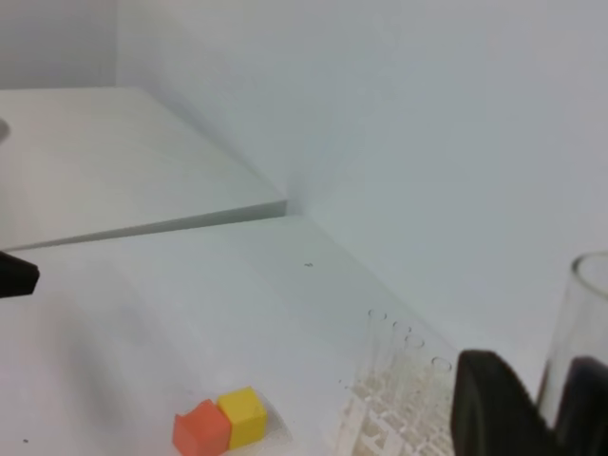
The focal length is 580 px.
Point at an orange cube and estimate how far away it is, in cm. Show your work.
Location: (201, 432)
Edge pixels: (174, 427), (230, 427)
Apparent size = 230 - 174 = 56 px
Real size ≈ 3.7 cm
Distance from the camera = focal length · real size / apparent size = 580 · 3.7 / 56 = 38.3 cm
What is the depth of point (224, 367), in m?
0.482
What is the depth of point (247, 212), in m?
0.734
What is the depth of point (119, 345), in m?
0.479
